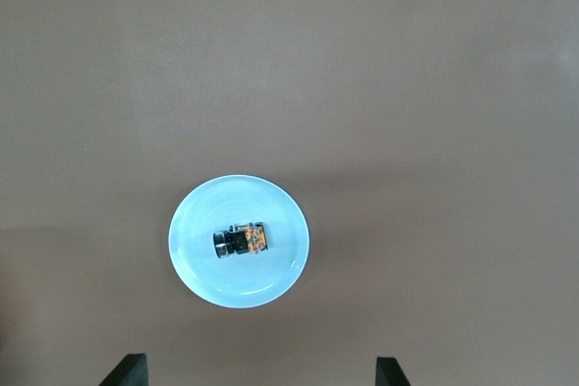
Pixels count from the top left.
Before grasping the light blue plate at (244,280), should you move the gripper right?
nope

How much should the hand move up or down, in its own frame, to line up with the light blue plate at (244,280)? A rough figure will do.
down 6 centimetres

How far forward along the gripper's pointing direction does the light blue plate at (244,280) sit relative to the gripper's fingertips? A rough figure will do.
roughly 37 centimetres

